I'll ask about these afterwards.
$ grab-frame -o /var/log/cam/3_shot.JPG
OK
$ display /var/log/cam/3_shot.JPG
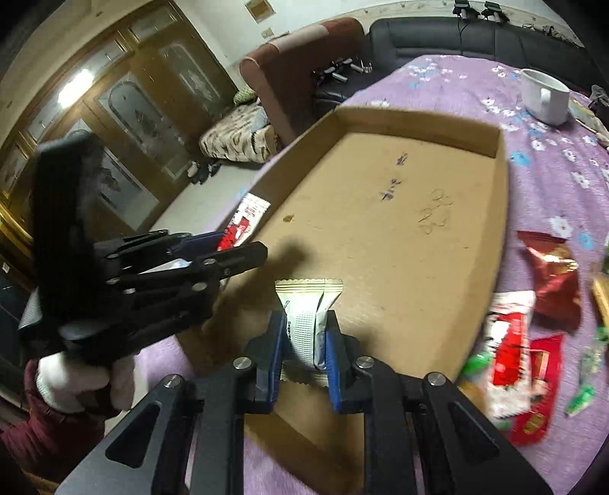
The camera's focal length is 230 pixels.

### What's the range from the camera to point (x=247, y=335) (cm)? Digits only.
17.3

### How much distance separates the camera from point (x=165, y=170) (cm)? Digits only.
238.9

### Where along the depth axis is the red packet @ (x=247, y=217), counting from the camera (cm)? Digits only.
17.1

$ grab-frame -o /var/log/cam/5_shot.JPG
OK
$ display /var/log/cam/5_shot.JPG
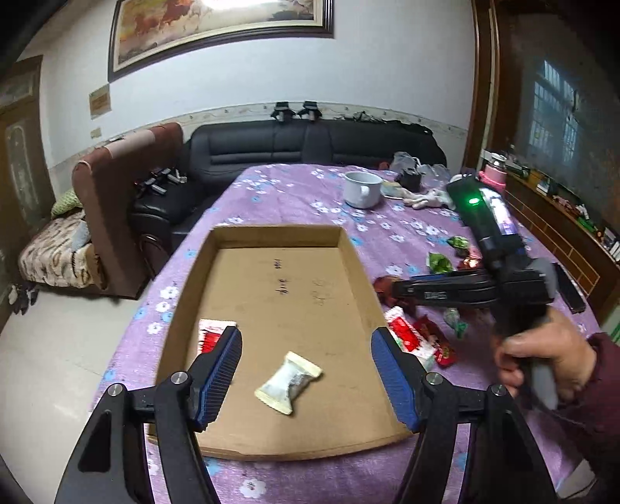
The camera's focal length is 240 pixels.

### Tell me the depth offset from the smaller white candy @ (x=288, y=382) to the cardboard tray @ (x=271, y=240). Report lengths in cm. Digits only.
17.9

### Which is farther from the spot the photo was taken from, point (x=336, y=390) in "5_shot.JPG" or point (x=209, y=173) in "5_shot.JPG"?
point (x=209, y=173) in "5_shot.JPG"

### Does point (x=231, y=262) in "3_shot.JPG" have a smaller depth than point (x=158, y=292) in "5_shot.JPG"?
yes

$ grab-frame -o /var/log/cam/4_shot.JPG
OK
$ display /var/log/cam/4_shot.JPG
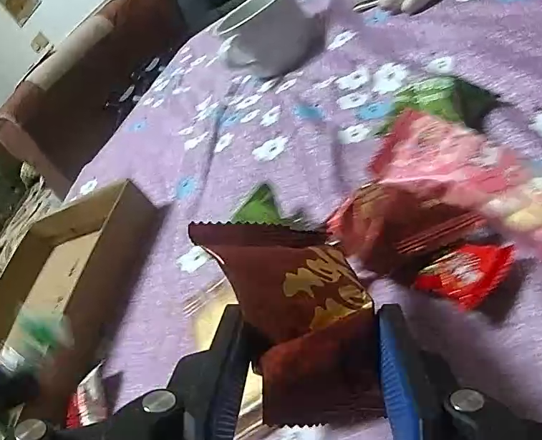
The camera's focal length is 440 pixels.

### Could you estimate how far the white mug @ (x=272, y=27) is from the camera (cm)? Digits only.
36.1

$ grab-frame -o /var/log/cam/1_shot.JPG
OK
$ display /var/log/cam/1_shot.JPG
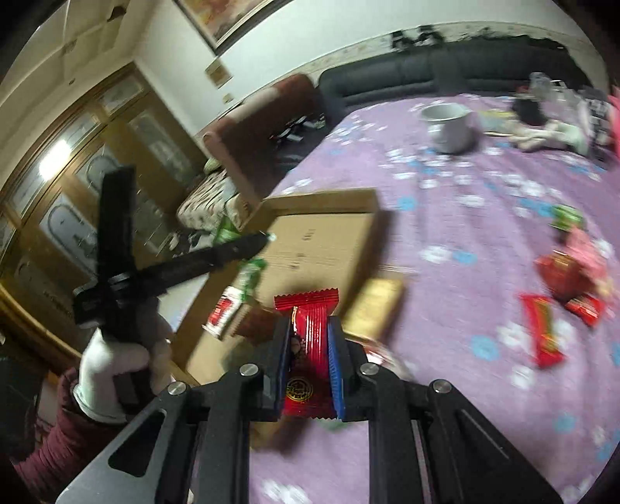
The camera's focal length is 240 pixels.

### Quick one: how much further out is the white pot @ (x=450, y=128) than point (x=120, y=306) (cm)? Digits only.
15.5

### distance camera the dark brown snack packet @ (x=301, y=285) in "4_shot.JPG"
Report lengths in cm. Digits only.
12.4

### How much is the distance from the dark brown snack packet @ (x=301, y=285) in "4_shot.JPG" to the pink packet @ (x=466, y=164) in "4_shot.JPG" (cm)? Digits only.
8.2

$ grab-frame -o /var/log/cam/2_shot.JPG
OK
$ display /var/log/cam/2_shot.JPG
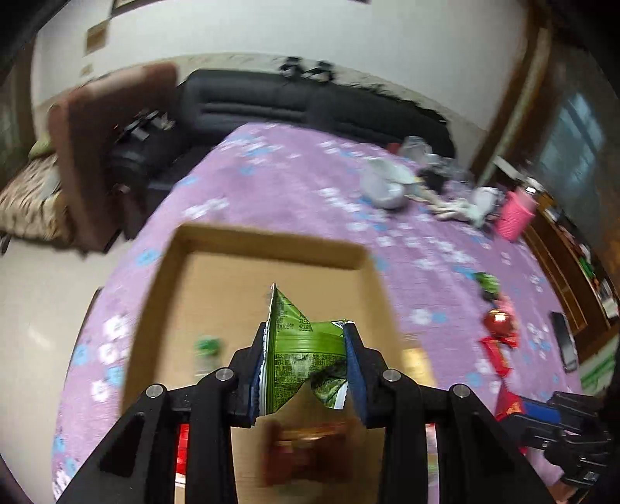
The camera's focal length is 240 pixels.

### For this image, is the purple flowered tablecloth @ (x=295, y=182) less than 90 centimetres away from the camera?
yes

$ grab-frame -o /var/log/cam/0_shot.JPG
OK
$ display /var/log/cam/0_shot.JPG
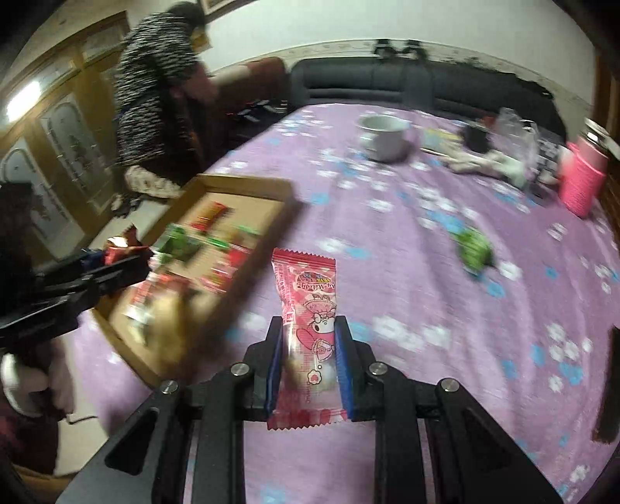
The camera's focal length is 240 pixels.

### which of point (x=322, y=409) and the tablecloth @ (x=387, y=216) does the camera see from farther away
tablecloth @ (x=387, y=216)

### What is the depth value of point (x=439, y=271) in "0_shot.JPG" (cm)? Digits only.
22.8

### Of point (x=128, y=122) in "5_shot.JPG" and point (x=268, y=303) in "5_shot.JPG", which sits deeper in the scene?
point (x=128, y=122) in "5_shot.JPG"

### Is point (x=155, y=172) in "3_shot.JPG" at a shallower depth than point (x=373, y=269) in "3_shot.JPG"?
no

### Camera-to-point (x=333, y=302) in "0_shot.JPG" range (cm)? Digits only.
12.3

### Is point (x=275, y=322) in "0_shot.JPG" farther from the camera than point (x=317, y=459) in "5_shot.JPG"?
no

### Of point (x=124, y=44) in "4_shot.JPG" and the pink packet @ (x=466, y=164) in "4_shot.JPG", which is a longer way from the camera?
point (x=124, y=44) in "4_shot.JPG"

